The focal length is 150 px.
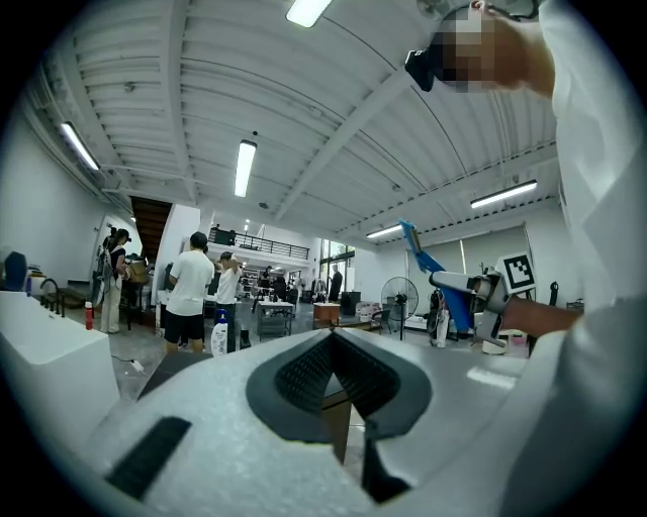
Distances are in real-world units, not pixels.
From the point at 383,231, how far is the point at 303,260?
3.394m

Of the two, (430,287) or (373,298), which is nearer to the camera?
(430,287)

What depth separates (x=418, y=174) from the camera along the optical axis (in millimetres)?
1974

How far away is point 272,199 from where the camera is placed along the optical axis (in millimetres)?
3006

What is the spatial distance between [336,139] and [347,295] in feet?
14.898

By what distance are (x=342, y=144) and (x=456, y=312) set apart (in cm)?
183.1

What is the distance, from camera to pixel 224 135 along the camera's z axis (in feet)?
4.712

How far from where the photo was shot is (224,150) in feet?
5.514

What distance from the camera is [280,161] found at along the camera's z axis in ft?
6.442

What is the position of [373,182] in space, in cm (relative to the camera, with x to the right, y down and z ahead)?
(76.0, -122.8, 231.2)

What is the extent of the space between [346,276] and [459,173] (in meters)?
4.309

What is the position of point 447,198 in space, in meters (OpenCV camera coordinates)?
(2.342, -1.139, 2.423)

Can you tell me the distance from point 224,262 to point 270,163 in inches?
63.08

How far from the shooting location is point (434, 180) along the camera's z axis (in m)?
2.022

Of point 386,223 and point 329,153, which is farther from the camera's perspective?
point 386,223

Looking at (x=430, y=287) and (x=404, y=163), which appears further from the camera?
(x=430, y=287)

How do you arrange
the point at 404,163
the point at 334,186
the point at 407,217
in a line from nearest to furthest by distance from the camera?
1. the point at 404,163
2. the point at 334,186
3. the point at 407,217

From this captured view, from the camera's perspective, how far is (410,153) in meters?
1.644

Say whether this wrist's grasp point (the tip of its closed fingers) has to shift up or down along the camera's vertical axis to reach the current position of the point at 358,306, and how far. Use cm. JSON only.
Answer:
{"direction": "down", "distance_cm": 161.5}

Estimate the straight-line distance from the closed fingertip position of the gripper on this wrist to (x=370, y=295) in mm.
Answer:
5375

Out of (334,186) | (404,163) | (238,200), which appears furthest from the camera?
(238,200)

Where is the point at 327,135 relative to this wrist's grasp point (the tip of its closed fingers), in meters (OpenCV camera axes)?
(-0.012, -1.499, 1.431)

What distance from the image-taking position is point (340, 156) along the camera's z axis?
1.840 metres

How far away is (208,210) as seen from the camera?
9.245 ft

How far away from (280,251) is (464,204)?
5860 mm

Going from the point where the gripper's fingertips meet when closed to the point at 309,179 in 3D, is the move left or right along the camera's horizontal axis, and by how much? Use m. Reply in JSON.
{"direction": "left", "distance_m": 0.266}

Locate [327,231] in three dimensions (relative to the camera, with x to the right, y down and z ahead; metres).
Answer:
(-0.010, -0.725, 4.398)
